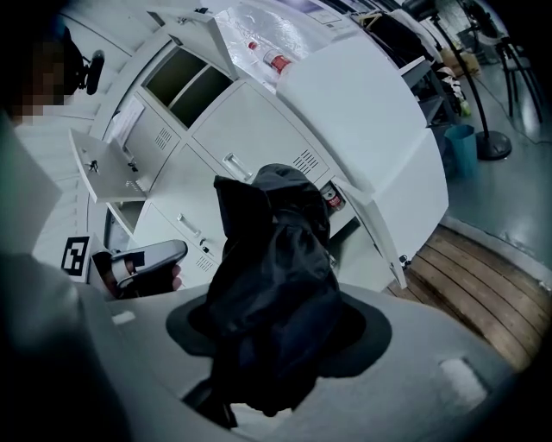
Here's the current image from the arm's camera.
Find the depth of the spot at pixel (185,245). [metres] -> The spot at pixel (185,245) is at a depth of 0.171 metres.
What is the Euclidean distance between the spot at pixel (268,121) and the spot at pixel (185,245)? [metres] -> Taking depth into account, the spot at pixel (268,121) and the spot at pixel (185,245) are 0.405 metres apart.
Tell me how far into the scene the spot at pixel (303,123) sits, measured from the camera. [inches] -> In this image, the depth of the spot at pixel (303,123) is roughly 14.4 inches.
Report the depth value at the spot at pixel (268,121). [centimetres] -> Along the camera's viewing axis, the spot at pixel (268,121) is 35.5 centimetres out.
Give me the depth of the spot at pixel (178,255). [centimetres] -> The camera sees the spot at pixel (178,255) at a depth of 15.7 centimetres.
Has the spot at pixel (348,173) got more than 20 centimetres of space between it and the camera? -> Yep.
